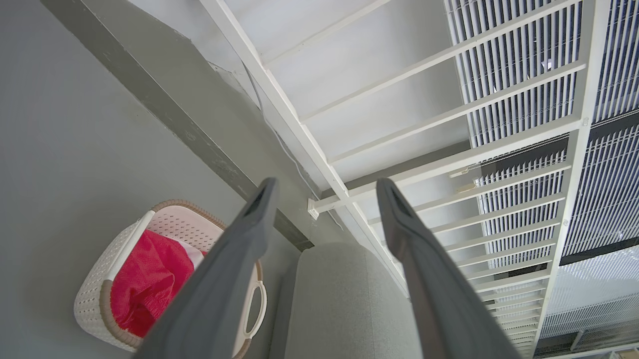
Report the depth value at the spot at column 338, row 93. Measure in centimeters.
Along the camera's viewing axis, the spot at column 338, row 93 is 96.0 cm out.
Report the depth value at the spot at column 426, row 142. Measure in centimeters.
Along the camera's viewing axis, the spot at column 426, row 142 is 109.0 cm out.
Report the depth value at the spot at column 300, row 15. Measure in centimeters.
Along the camera's viewing axis, the spot at column 300, row 15 is 76.4 cm out.
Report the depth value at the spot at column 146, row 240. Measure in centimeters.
Along the camera's viewing axis, the spot at column 146, row 240 is 41.3 cm out.
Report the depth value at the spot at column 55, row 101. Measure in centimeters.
Along the camera's viewing axis, the spot at column 55, row 101 is 41.7 cm out.
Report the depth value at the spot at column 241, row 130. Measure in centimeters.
Along the camera's viewing axis, the spot at column 241, row 130 is 78.8 cm out.
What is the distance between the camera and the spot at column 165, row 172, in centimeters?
Relative to the camera, the spot at column 165, row 172 sits at a depth of 57.6 cm.
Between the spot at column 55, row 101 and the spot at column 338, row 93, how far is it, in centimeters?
The spot at column 338, row 93 and the spot at column 55, row 101 are 79.6 cm apart.
